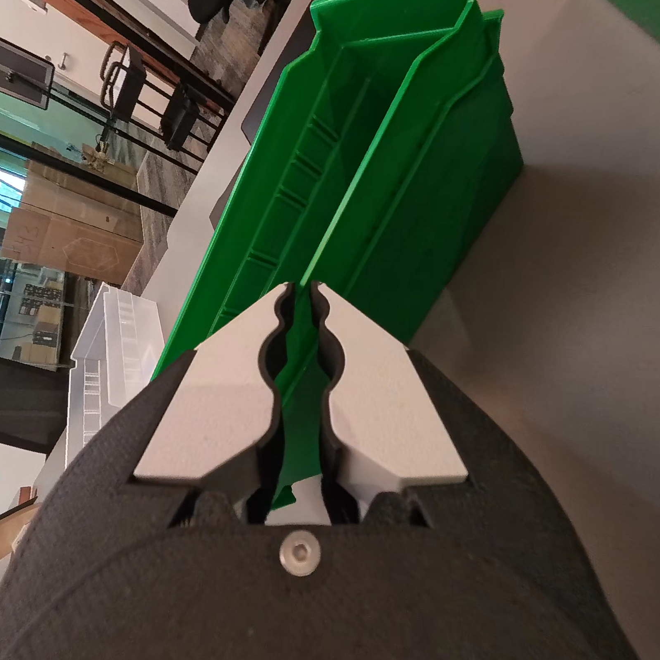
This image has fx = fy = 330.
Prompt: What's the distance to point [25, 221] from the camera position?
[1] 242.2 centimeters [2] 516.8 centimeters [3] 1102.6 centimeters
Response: 1

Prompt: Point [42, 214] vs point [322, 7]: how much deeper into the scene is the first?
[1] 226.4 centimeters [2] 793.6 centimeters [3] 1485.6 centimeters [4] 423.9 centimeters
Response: 1

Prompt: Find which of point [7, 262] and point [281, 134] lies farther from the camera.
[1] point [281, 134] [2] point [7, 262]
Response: 2

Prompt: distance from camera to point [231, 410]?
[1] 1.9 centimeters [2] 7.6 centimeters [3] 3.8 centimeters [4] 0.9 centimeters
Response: 2

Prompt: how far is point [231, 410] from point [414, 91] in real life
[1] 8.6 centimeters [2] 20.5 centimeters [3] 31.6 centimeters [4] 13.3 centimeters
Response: 4

